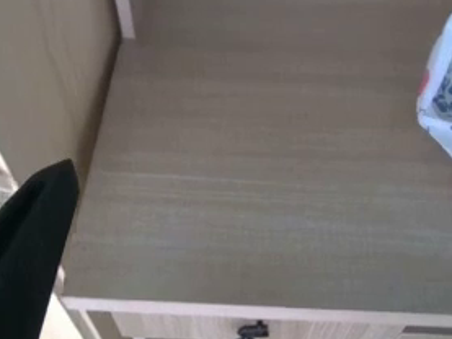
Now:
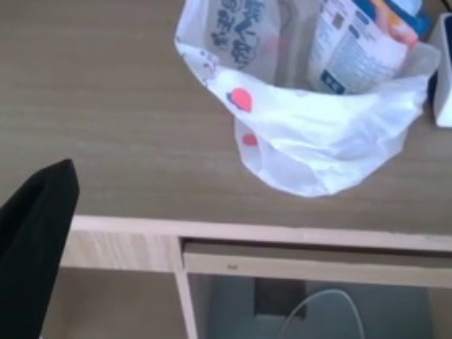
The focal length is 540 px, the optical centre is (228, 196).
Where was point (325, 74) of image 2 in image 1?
out of view
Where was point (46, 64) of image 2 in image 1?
[243, 127]
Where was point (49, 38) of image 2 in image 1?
[238, 96]
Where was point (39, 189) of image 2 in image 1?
on the gripper
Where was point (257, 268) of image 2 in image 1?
out of view
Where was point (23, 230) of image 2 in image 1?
on the gripper
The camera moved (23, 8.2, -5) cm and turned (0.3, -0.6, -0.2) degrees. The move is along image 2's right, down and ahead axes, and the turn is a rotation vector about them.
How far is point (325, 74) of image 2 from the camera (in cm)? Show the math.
Match in image 1: out of view, so can't triangulate
Estimated depth ≈ 57.3 cm
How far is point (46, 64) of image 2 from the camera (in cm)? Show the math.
Match in image 1: (243, 127)
Lens distortion: small
With the camera's turn undone = (243, 127) rotated by (-0.3, 0.6, 0.2) degrees = (249, 130)
Parallax in x = 249 - 46 = 203 px
Pixels from centre = 249 - 228 = 21 px
Depth = (focal length × move right - pixels from centre × move ahead) / parallax = (540 × 23 - 21 × (-5)) / 203 = (12420 - (-105)) / 203 = 12525 / 203 = 61.7 cm
